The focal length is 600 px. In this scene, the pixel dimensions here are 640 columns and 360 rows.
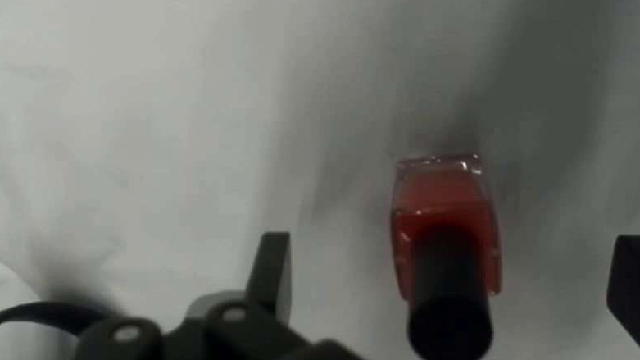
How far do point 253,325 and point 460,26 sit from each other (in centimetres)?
11.0

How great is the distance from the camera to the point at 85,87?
201 mm

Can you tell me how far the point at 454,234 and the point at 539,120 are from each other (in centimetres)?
5.7

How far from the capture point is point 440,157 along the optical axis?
0.621 ft

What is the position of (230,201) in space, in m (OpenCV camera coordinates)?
(-0.030, 0.007, 0.207)

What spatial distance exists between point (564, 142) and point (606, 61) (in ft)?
0.086

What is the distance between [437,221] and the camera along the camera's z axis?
152 mm

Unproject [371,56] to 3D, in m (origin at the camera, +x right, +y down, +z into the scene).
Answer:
(0.016, -0.038, 0.182)

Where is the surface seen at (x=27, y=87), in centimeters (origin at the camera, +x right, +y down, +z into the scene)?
(-9.8, -3.1, 20.4)

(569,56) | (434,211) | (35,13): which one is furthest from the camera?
(35,13)

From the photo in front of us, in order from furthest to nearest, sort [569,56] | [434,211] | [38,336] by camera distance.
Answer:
[38,336] > [569,56] > [434,211]

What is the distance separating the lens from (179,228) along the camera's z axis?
8.40 inches

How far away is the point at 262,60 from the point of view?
188 millimetres

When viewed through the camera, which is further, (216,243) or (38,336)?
(38,336)

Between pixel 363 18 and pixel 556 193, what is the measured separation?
81mm

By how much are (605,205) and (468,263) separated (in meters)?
0.076

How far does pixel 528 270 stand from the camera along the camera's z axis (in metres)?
0.197

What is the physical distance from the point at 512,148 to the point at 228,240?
0.101 meters

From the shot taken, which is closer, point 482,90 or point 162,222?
point 482,90

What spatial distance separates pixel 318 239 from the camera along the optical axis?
0.677 feet

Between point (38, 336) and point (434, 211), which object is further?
point (38, 336)

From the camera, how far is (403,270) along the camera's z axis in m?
0.156

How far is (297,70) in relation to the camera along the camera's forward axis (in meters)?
0.188
